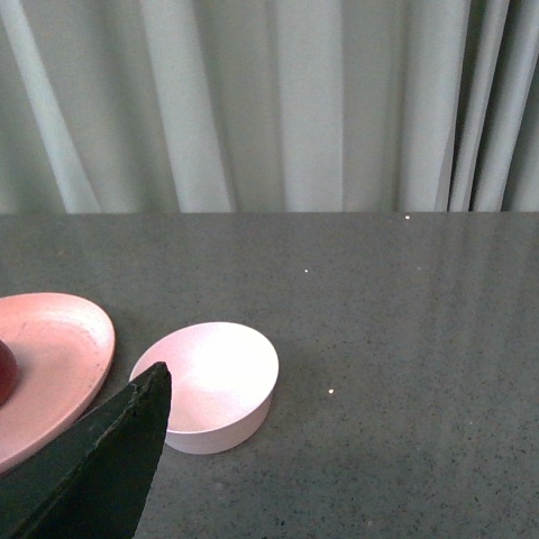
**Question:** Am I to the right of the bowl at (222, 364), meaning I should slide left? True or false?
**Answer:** True

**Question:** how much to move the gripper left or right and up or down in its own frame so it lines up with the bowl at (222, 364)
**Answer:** Left: 3.9 inches, down: 8.4 inches

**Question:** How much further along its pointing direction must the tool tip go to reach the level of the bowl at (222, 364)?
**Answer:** 9.7 inches

